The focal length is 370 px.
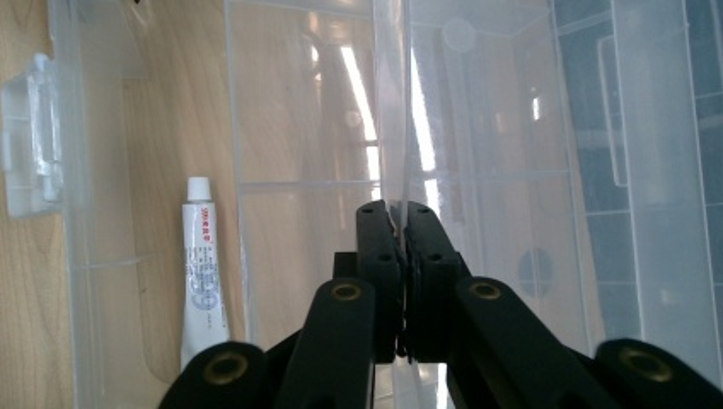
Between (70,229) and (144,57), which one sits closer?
(70,229)

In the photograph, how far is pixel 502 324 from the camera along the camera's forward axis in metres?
0.06

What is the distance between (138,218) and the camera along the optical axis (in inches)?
9.77

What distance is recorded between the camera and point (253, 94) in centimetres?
28.1

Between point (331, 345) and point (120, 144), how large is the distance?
253 millimetres

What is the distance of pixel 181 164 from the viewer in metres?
0.26

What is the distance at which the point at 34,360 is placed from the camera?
22.3 centimetres

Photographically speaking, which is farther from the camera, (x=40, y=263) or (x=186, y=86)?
(x=186, y=86)

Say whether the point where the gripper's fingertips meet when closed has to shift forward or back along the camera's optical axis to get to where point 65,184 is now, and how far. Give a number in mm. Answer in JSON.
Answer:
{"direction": "forward", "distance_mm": 42}

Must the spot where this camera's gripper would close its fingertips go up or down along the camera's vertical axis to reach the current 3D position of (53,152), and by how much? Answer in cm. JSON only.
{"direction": "up", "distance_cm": 2.8}

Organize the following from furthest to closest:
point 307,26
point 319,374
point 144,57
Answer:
point 307,26 > point 144,57 > point 319,374

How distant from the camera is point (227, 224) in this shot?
0.27 meters

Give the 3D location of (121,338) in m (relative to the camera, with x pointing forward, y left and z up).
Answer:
(0.240, 0.156, -0.088)

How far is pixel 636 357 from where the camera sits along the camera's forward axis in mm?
56

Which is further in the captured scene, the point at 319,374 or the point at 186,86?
the point at 186,86

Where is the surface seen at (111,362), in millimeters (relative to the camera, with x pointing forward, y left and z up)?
(238, 161, -102)

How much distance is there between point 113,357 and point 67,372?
25 mm

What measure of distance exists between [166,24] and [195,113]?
6.5cm

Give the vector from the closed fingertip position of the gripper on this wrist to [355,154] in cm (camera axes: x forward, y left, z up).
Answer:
(19.5, 1.3, 4.8)

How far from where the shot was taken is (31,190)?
0.18m

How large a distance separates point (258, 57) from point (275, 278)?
0.557 feet

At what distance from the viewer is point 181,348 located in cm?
24.7

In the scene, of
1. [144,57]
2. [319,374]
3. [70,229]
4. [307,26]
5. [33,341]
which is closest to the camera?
[319,374]

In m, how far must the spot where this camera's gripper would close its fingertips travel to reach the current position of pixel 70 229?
0.14

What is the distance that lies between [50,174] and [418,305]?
0.532 feet

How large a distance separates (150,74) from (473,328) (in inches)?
10.92

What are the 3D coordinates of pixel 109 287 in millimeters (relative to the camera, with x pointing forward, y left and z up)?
(239, 163, -54)
